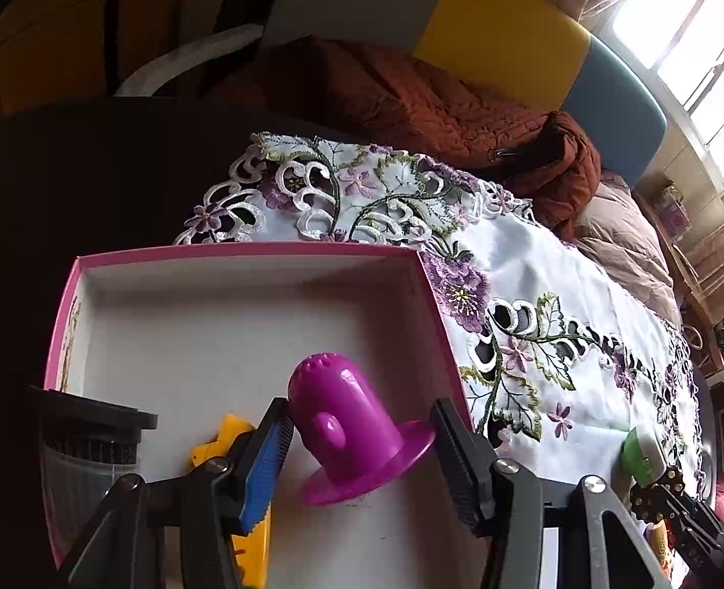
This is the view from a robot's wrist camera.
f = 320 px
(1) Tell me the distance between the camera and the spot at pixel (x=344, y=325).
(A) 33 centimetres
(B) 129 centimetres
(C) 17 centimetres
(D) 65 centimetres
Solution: C
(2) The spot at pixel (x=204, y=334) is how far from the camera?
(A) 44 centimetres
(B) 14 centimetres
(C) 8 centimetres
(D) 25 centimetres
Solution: B
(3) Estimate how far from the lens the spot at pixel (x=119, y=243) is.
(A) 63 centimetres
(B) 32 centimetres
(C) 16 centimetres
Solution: C
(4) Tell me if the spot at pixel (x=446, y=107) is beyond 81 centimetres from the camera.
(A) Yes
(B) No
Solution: B
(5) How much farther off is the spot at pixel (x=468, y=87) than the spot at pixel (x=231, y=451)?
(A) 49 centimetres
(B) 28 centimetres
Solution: A
